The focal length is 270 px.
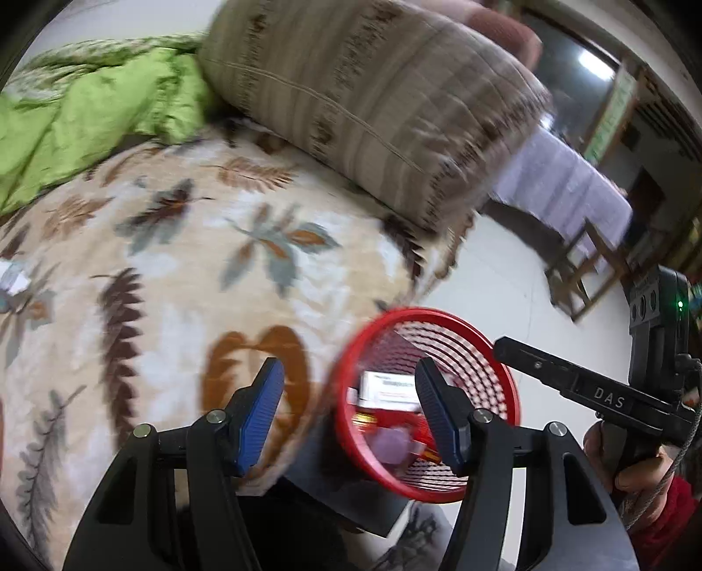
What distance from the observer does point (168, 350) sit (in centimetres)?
19.2

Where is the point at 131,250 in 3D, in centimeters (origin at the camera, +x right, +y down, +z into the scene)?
(-26.8, -5.2, 24.8)

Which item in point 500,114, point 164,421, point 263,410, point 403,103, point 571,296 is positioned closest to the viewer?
point 263,410

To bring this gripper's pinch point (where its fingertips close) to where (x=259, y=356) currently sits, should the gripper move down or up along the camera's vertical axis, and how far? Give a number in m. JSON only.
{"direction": "down", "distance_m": 0.021}

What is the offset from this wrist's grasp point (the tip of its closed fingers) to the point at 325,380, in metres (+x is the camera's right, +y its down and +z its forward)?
(-0.023, 0.047, 0.113)

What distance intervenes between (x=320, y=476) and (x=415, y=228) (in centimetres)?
40.4

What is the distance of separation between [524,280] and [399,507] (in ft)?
4.633

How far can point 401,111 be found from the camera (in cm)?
31.7

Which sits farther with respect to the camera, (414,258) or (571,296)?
(571,296)

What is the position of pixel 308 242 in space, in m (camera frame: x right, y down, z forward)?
(-0.052, -0.063, 0.331)

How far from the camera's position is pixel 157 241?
26.7cm

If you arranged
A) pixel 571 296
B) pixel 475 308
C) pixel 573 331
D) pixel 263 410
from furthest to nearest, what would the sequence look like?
1. pixel 571 296
2. pixel 573 331
3. pixel 475 308
4. pixel 263 410

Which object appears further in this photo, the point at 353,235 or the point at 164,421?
the point at 353,235

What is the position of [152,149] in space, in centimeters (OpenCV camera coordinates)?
(-44.4, -32.2, 41.8)

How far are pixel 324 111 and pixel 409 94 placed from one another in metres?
0.170

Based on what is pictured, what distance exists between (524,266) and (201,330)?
5.569 feet

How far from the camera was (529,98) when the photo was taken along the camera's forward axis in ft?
0.755

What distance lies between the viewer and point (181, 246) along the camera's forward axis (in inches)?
10.74

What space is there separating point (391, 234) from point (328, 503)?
0.395 metres

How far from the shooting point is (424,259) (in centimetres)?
40.4

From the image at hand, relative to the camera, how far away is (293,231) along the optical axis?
0.337 metres

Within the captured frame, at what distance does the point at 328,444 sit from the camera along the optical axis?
322mm

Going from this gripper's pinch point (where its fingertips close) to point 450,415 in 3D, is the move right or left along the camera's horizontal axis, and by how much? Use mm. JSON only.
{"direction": "right", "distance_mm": 34}

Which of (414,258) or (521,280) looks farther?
(521,280)

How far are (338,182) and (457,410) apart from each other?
1.489 feet

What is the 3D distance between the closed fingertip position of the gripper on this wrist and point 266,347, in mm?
126

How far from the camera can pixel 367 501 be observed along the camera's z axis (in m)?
0.293
